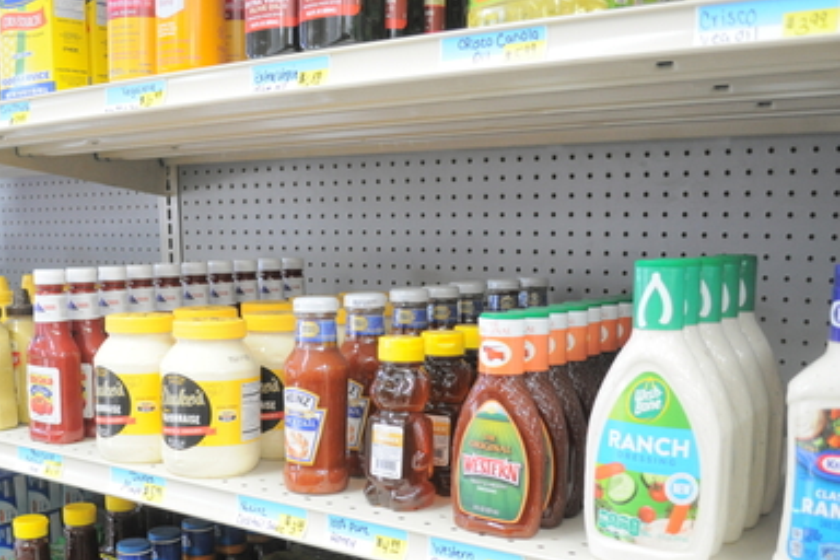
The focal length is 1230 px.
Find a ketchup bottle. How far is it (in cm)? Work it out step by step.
Position in the image: (53, 366)
Opposite edges: (49, 270), (57, 442)
Size in pixels = √((57 - 49)² + (442 - 270)²) = 172 px
Real size ≈ 18.8 cm
Distance from the camera = focal length · real size / size in pixels = 1230 · 18.8 / 172 = 134.4 cm
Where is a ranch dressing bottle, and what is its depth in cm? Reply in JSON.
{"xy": [657, 442], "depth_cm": 96.2}
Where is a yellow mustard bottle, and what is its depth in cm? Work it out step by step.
Position in the image: (20, 346)
Opposite edges: (20, 289), (22, 423)
Size in pixels = √((22 - 20)² + (423 - 289)²) = 134 px
Real size ≈ 15.6 cm
Distance from the camera = focal length · real size / size in pixels = 1230 · 15.6 / 134 = 143.2 cm
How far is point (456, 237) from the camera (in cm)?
146.5
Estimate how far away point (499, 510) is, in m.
1.041
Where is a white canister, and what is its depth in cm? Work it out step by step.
Position in the image: (211, 401)
Opposite edges: (208, 318), (211, 475)
Size in pixels = √((211 - 208)² + (475 - 318)²) = 157 px
Real size ≈ 15.4 cm
Distance from the camera = focal length · real size / size in pixels = 1230 · 15.4 / 157 = 120.6 cm
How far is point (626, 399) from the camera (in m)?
0.973
